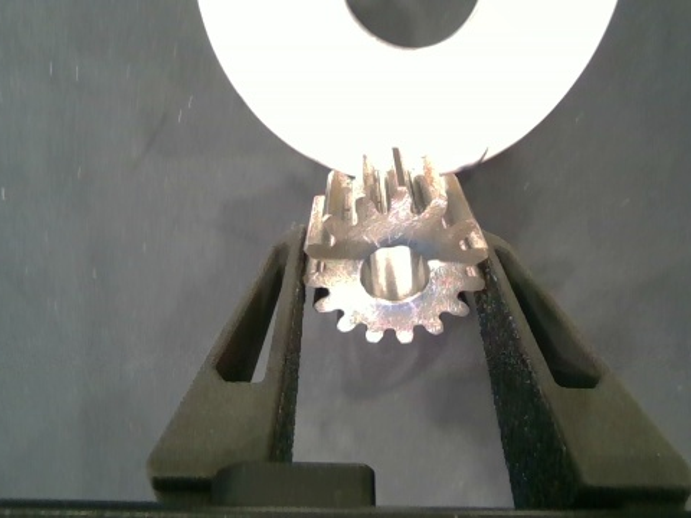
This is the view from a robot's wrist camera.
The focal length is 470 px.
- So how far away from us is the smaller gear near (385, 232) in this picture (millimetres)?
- Somewhere near 100 millimetres.
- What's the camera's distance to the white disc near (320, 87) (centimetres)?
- I'd estimate 16 centimetres.
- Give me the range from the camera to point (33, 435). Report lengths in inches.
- Close to 9 inches.
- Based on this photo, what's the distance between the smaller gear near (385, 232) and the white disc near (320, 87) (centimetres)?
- Around 8 centimetres.
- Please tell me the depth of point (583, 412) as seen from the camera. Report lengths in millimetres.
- It's about 72 millimetres away.
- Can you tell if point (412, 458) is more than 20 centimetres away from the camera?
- Yes.
